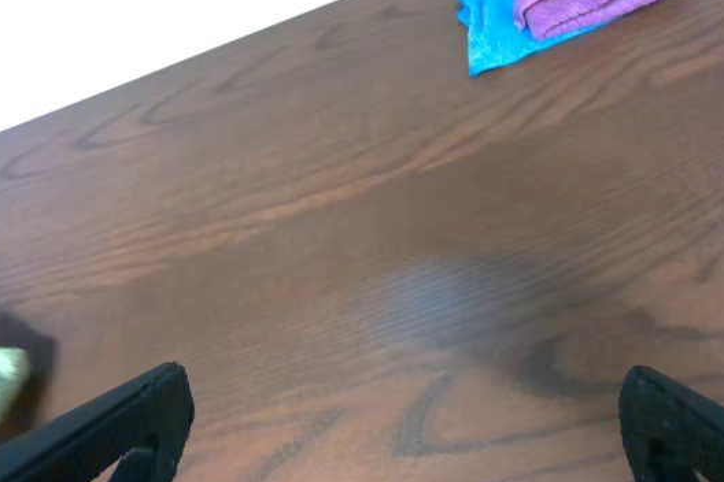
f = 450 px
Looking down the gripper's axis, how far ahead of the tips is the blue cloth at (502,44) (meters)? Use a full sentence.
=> For the fingertips to be even with the blue cloth at (502,44), the arm must advance 0.419 meters.
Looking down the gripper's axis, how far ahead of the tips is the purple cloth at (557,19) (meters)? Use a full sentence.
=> For the fingertips to be even with the purple cloth at (557,19), the arm must advance 0.410 meters.
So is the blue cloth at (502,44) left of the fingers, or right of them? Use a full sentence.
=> The blue cloth at (502,44) is positioned to the gripper's right.
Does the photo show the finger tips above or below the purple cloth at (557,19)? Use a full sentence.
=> The finger tips appear below the purple cloth at (557,19) in the photo.
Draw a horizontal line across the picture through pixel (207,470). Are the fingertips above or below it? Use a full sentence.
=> The fingertips appear above pixel (207,470) in the picture.
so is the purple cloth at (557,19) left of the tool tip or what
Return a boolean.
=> false
